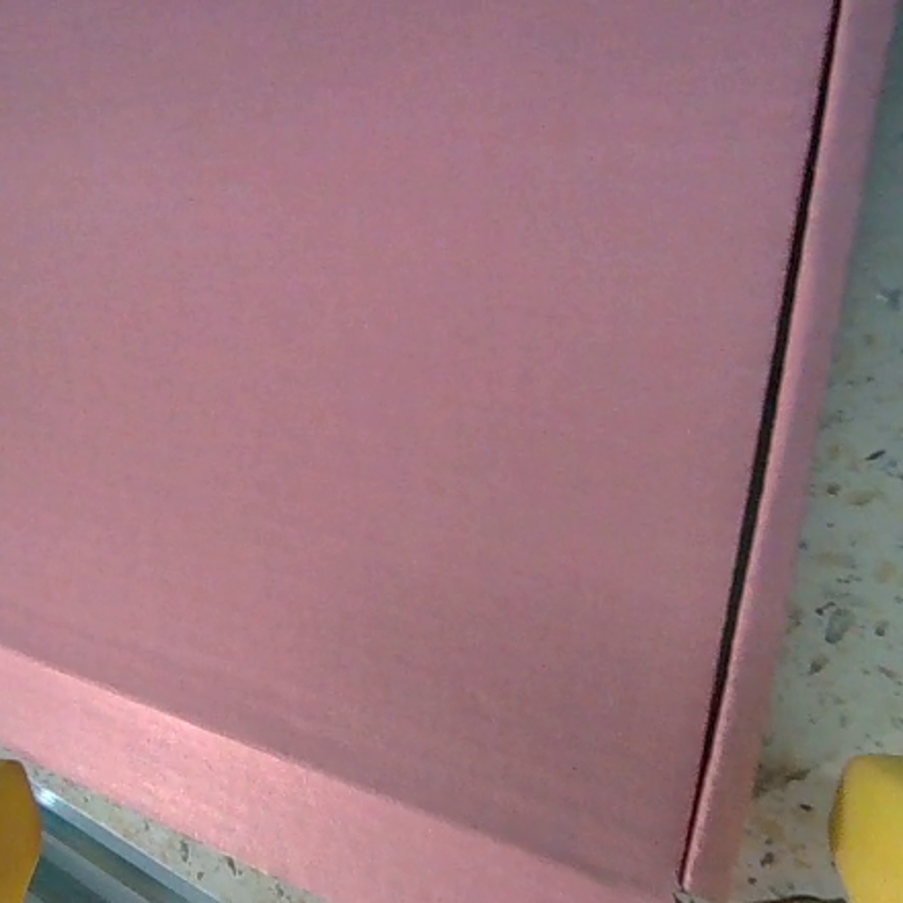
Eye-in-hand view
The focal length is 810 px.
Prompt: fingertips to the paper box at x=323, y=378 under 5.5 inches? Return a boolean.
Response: True

